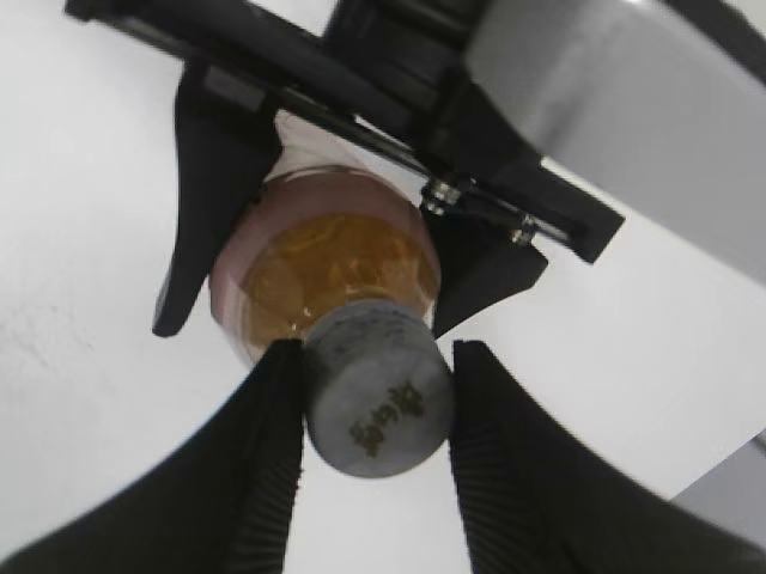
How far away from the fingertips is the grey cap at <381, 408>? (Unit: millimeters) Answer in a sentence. The grey cap at <381, 408> sits 18 millimeters from the gripper's fingertips.
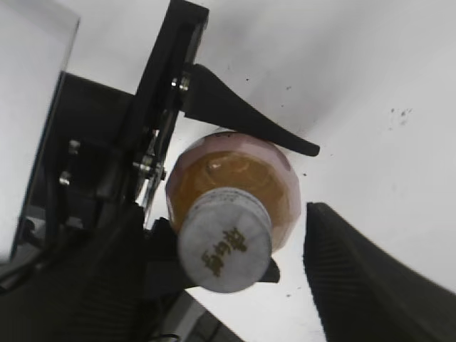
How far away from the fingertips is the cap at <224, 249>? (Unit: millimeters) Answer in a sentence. The cap at <224, 249> sits 19 millimeters from the gripper's fingertips.
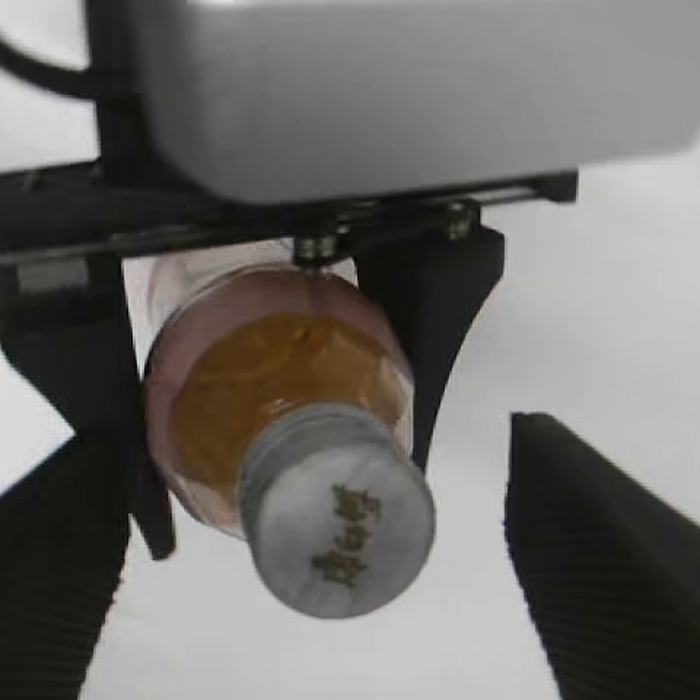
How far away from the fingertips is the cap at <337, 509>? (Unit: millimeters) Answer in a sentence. The cap at <337, 509> sits 16 millimeters from the gripper's fingertips.
